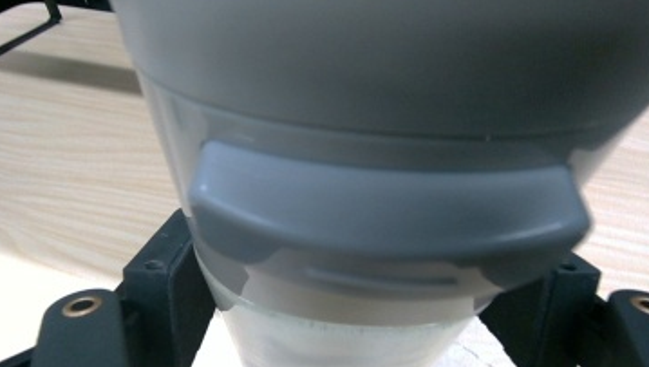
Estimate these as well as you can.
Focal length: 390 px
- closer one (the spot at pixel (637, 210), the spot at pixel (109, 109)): the spot at pixel (637, 210)
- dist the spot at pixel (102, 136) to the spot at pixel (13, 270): 4 inches
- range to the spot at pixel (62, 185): 9 inches
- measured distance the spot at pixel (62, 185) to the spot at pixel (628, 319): 11 inches
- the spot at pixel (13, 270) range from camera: 8 inches
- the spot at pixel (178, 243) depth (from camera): 3 inches
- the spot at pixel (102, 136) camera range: 11 inches
